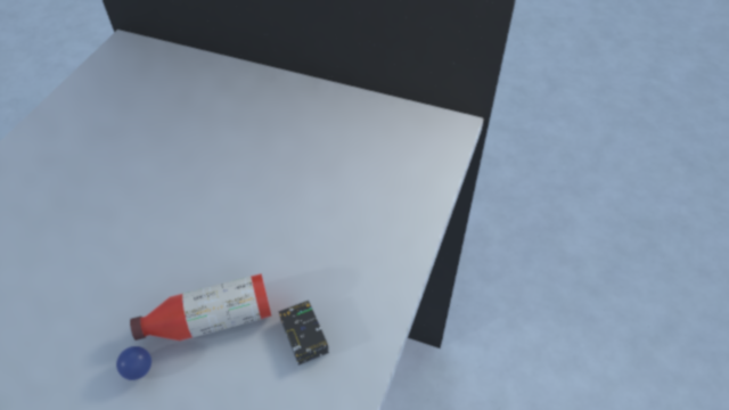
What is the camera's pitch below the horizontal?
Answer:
51°
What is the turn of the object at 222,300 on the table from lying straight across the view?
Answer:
17°
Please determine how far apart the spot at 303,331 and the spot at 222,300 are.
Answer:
11 centimeters
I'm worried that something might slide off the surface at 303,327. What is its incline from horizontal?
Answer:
0°
